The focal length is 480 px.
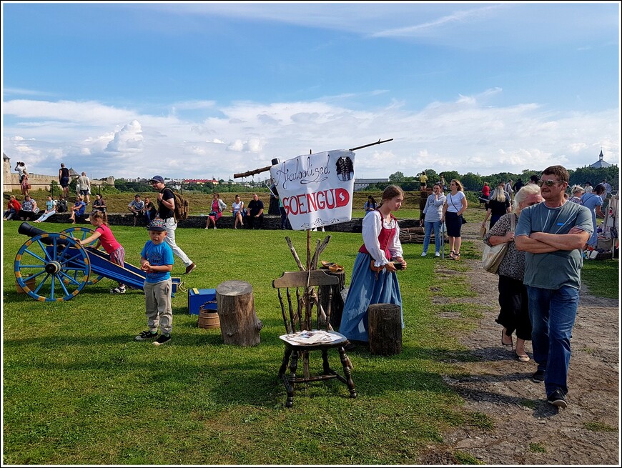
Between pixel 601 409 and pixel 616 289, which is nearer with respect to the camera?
pixel 601 409

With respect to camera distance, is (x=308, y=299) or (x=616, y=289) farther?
(x=616, y=289)

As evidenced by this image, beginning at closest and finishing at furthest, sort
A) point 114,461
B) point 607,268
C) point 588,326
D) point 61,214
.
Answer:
point 114,461, point 588,326, point 607,268, point 61,214

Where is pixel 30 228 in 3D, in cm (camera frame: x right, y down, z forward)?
(-450, -8, 767)

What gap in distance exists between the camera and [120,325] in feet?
21.9

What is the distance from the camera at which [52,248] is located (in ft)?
26.2

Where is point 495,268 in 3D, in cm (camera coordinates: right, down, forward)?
(210, 39, 543)

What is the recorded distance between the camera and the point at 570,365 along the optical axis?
5328 mm

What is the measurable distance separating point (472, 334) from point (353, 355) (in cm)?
195

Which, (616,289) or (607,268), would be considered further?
(607,268)

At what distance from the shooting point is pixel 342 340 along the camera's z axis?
434 cm

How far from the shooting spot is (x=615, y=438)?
3779mm

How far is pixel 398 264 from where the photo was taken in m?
5.74

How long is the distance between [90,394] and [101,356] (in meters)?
1.02

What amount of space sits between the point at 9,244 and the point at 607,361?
15.2m

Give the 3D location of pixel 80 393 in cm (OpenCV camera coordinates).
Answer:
(-219, 151, 454)

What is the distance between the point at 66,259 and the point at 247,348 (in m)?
4.00

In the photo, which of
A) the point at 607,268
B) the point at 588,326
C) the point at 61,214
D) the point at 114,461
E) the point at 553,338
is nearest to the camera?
the point at 114,461

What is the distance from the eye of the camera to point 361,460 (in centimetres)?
345

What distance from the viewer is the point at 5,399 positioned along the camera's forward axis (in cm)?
439

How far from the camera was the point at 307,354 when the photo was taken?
15.3 ft

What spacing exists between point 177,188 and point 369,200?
19.6 m

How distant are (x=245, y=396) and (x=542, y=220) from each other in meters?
3.18
